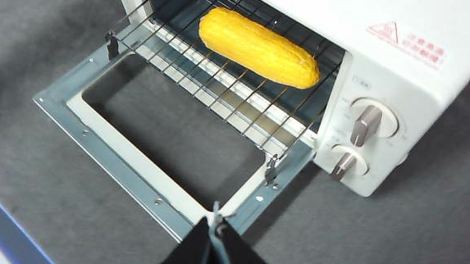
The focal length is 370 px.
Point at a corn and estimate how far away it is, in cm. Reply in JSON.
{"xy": [257, 45], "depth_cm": 35.6}
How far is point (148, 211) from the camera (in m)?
0.422
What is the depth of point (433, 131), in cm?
42.9
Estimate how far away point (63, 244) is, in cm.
41.2
